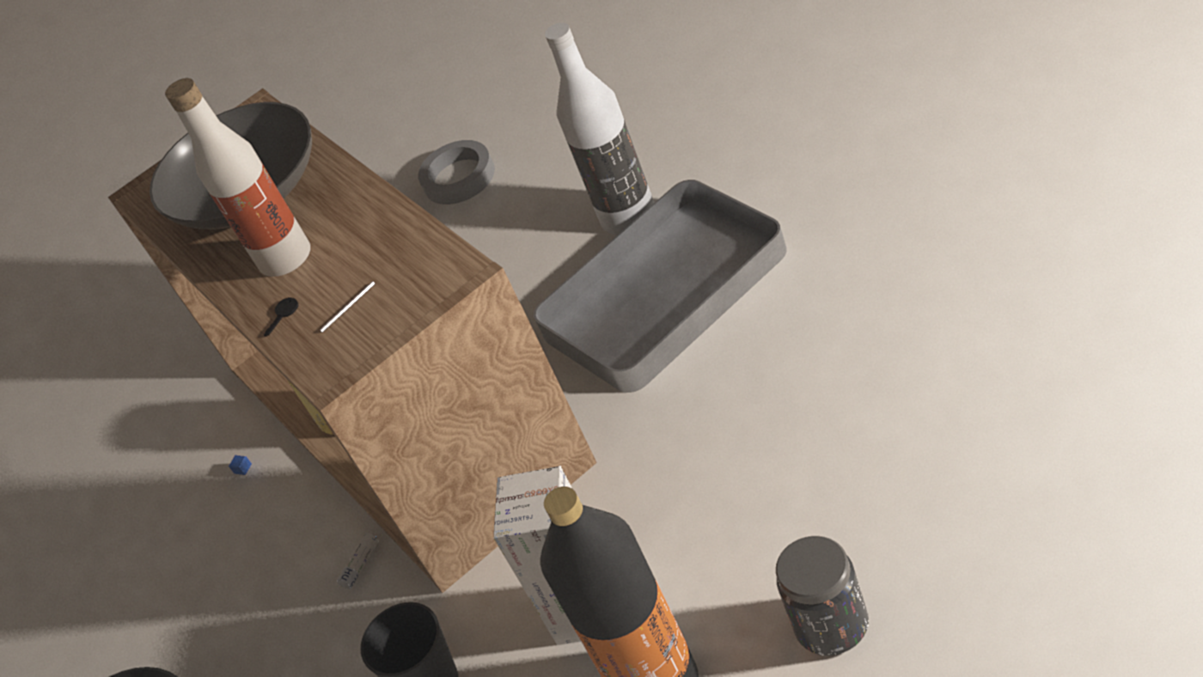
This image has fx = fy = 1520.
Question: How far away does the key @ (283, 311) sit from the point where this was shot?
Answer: 1.55 m

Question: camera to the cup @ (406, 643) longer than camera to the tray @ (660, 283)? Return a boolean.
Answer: false

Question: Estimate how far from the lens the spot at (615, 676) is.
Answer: 1.43 m

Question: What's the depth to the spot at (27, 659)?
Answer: 1.78 m

